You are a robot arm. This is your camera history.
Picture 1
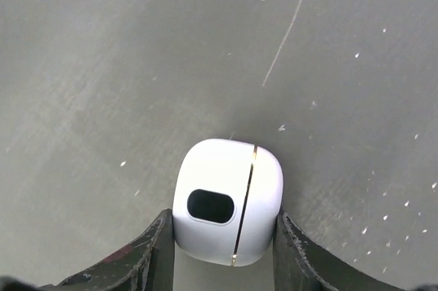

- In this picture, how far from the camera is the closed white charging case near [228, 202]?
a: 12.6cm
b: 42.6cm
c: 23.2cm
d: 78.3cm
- a
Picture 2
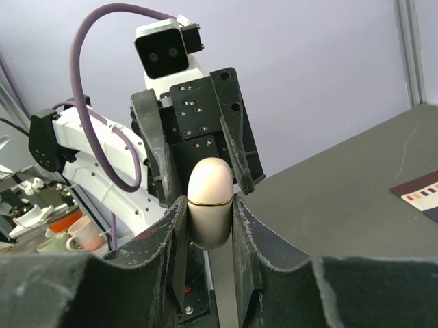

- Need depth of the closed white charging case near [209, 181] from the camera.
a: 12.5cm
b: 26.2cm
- a
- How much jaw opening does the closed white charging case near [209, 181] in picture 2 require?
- 2.2cm
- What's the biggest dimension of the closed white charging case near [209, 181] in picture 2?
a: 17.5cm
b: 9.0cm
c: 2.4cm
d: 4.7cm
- d
